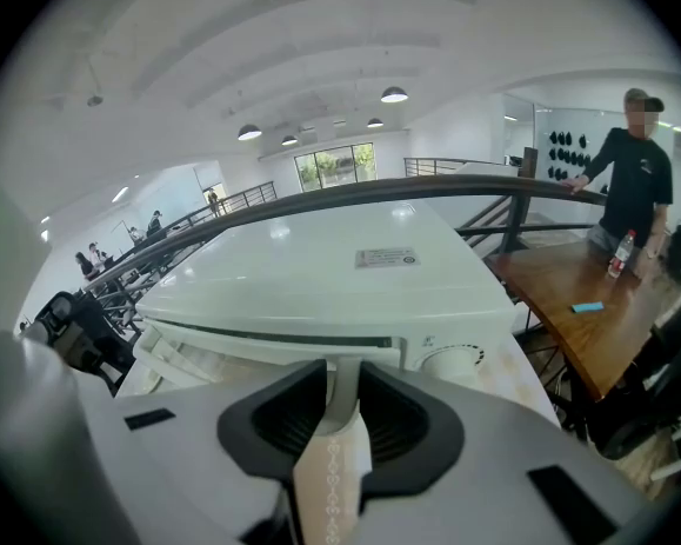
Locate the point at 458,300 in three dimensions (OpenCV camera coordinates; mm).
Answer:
(73, 17, 96)

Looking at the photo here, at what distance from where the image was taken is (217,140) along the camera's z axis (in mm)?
3827

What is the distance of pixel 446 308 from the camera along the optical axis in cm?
9.4

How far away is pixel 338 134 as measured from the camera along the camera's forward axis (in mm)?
5034

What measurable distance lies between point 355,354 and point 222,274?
14.4 cm

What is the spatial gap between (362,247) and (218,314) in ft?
0.416

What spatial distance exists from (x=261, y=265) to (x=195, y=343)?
9.2 cm

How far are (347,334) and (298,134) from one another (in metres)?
6.897

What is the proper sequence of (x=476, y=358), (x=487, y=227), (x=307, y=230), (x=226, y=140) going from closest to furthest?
(x=476, y=358) < (x=307, y=230) < (x=487, y=227) < (x=226, y=140)

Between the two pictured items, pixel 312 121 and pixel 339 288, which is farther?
pixel 312 121

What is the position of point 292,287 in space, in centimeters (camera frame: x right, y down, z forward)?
(-3.5, 1.1, 12.6)

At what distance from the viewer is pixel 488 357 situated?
0.329 ft

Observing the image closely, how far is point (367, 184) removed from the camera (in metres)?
0.617

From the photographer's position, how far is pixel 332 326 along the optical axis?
102 mm

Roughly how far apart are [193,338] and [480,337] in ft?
0.731

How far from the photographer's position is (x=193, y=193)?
442.9 centimetres

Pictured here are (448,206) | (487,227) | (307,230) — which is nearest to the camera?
(307,230)

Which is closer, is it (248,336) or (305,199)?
(248,336)

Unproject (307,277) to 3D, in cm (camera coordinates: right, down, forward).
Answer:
(-2.5, 0.3, 13.1)

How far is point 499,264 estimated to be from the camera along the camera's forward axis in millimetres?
522

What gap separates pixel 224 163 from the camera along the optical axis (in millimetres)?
4406

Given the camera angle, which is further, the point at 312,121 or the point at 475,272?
the point at 312,121

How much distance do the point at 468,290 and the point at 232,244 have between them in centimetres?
27.6
